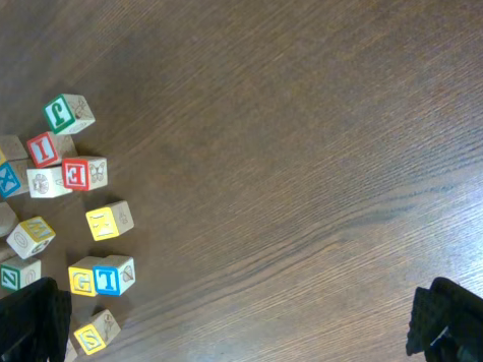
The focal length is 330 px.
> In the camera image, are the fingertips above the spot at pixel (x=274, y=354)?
yes
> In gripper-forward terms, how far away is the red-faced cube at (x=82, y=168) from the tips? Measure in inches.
8.8 in
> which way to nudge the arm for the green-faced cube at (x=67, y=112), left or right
left
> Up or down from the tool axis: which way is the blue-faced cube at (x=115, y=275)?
down
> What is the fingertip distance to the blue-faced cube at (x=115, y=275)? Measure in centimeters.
27.0 cm
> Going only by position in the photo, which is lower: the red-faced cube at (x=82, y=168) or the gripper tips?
the gripper tips
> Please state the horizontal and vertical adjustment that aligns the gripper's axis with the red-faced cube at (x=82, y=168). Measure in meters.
0.139 m left; 0.053 m down
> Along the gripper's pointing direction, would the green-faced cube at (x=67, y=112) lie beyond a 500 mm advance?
no
